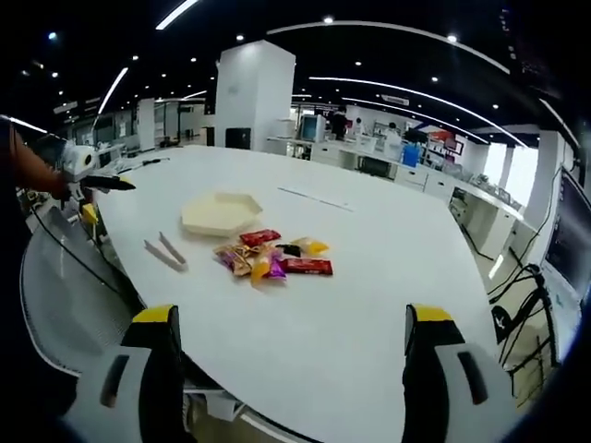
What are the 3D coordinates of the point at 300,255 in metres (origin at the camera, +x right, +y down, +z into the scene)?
(0.015, 0.063, 0.388)

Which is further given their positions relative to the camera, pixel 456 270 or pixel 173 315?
pixel 456 270

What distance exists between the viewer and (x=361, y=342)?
0.226 m

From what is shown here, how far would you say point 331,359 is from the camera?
20.5 centimetres

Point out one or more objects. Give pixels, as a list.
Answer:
- chair (65, 295)

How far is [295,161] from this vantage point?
1.235 meters

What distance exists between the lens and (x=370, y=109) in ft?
18.116

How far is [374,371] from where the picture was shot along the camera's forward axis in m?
0.184

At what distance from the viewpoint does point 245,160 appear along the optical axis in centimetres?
116.5

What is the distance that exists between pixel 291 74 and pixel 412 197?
11.946 ft

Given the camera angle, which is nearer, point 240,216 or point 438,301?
point 438,301

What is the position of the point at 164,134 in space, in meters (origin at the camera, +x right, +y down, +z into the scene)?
(-4.391, -3.077, 5.134)

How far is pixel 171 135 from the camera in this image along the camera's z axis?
5.327 metres

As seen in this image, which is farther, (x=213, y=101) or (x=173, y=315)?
(x=213, y=101)

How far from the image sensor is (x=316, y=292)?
312 mm

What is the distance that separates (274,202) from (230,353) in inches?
18.72

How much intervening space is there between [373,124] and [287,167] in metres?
6.185

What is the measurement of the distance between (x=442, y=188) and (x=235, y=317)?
256.9cm
